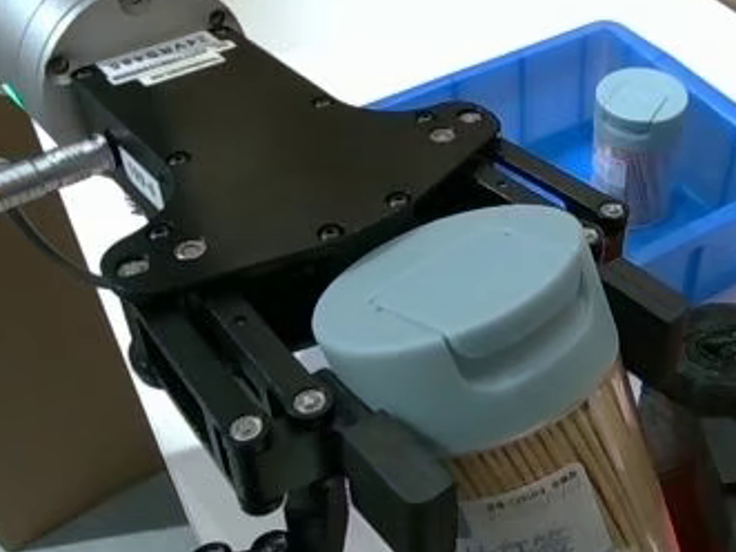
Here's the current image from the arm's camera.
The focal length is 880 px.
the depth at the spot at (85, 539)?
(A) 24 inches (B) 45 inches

B

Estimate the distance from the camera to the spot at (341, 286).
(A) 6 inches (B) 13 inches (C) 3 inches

A

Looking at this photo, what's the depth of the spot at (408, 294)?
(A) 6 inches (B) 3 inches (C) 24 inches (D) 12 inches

A

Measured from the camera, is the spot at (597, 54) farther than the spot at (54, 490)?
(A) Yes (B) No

B

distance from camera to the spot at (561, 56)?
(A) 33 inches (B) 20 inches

B

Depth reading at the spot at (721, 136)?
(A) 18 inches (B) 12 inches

A

